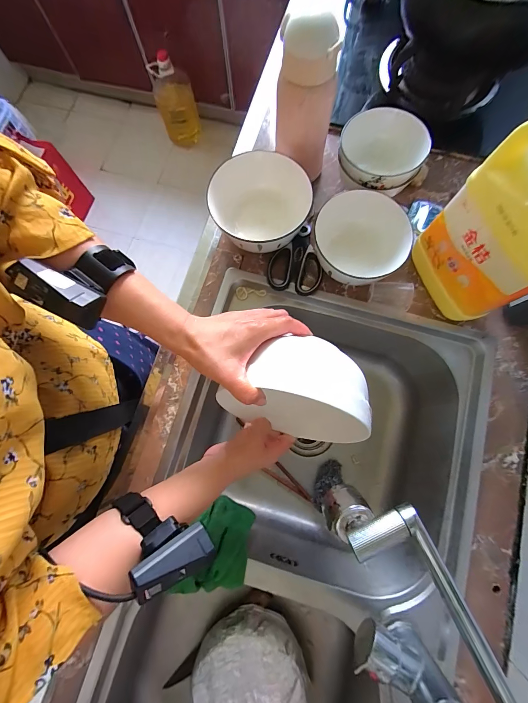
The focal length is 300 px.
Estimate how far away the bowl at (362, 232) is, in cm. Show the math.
Edge pixels: (311, 238), (413, 238)
Actual size ~ 15.6 cm
Size in pixels = 413 - 311 = 102 px
Distance = focal length * actual size / size in pixels = 300 * 15.6 / 102 = 45.9 cm
